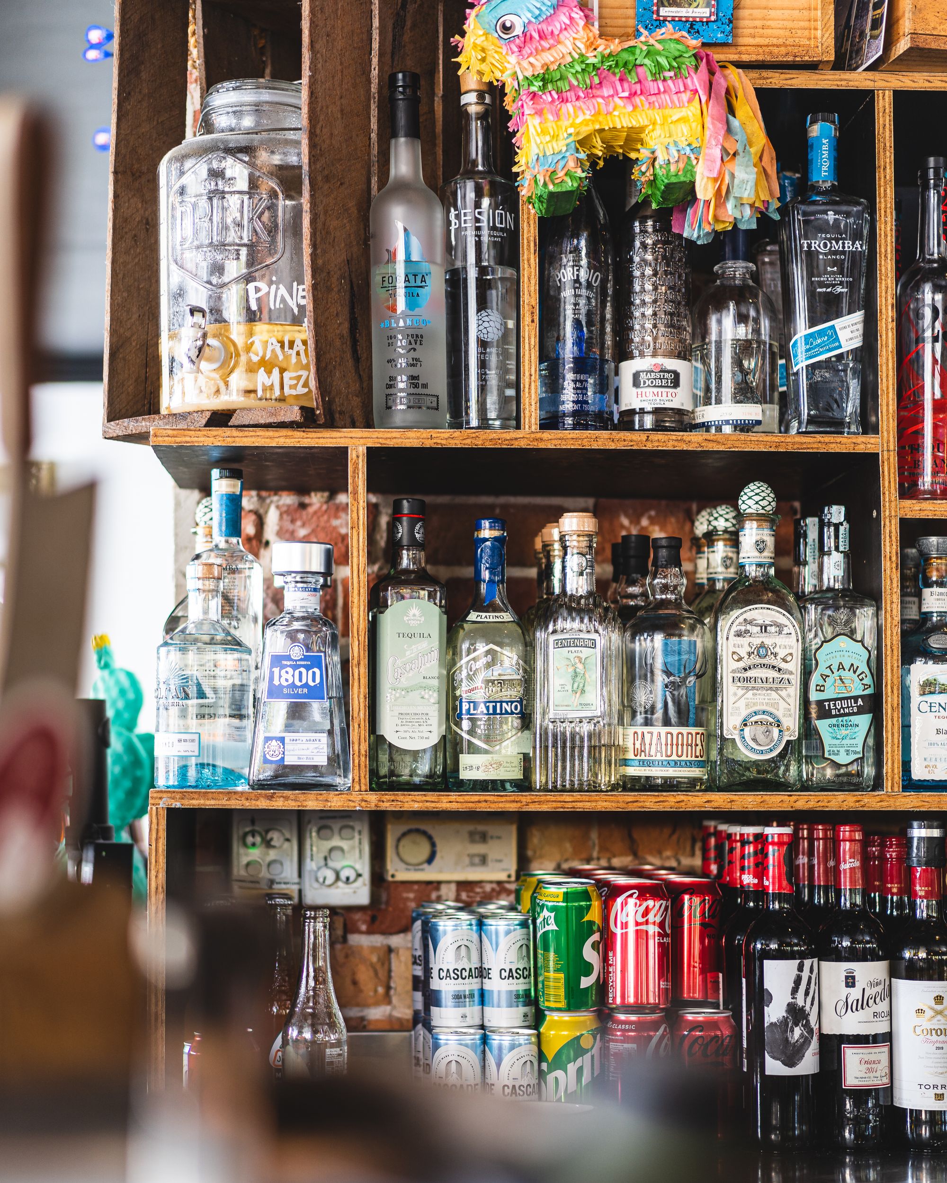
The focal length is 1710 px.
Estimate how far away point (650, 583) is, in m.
1.613
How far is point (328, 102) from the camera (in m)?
1.533
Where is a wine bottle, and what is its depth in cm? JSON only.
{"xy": [853, 1009], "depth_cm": 150.7}
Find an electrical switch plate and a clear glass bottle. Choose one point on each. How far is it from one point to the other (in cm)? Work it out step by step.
Electrical switch plate: pixel (450, 846), depth ≈ 173.2 cm
Clear glass bottle: pixel (408, 277), depth ≈ 154.1 cm
Offset across the image ≈ 54.4 cm
Depth offset = 173.2 - 154.1 = 19.1 cm
Distance = sqrt(offset across the image^2 + depth offset^2) = sqrt(54.4^2 + 19.1^2) = 57.7 cm
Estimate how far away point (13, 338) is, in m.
0.668
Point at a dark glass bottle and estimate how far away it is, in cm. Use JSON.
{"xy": [481, 276], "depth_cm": 156.4}
